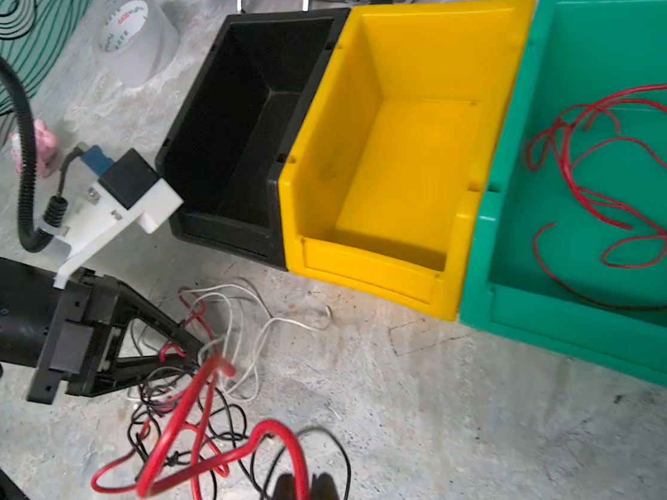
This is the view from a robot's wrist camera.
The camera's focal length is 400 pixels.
How wide does the hand have to open to take the yellow bin at 392,153 (mm)? Don't use digits.
Answer:
one hundred nineteen millimetres
Depth check: which is nearer the camera, the green bin at 611,40 or the black bin at 225,150?
Answer:
the green bin
I'd like the distance from the camera to the yellow bin at 392,153. (Unit: mm) Don't use digits.
Answer:
three hundred twenty-five millimetres
The length of the yellow bin at 392,153 is what (mm)? Don't use digits.
Answer:
one hundred eighty millimetres
